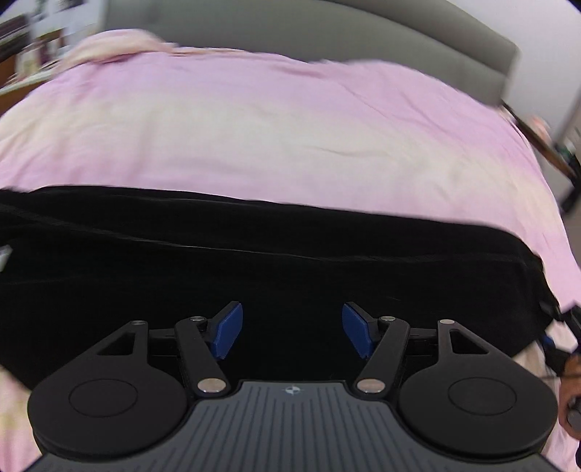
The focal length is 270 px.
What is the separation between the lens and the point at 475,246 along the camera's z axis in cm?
35.6

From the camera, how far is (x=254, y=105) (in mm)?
476

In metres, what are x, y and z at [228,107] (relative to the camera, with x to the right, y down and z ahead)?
(-0.119, -0.252, 0.455)

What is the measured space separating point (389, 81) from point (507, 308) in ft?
2.119

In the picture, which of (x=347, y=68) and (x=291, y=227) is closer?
(x=291, y=227)

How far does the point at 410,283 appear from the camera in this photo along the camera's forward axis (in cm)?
30.0

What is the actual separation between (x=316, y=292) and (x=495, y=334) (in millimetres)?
254

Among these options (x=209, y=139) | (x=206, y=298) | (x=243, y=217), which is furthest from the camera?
(x=209, y=139)

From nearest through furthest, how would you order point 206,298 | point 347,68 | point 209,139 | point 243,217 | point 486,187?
1. point 206,298
2. point 243,217
3. point 209,139
4. point 486,187
5. point 347,68

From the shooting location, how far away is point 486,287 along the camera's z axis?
1.031 ft

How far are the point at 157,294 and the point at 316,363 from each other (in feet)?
0.510

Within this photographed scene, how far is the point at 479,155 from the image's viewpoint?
560mm

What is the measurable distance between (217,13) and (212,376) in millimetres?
1076

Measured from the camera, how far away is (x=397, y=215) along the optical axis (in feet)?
1.199

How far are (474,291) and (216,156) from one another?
40.6cm

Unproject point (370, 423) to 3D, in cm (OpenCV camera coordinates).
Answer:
(1.7, 4.0, 4.9)

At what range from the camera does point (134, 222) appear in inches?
10.40

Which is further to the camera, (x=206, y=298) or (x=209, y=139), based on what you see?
(x=209, y=139)

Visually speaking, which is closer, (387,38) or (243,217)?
(243,217)

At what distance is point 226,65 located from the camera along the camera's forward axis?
572 mm

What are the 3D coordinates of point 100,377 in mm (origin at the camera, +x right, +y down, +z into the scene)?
(-53, 37, 55)

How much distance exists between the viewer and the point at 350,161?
0.441 meters

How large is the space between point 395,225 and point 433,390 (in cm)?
32.1
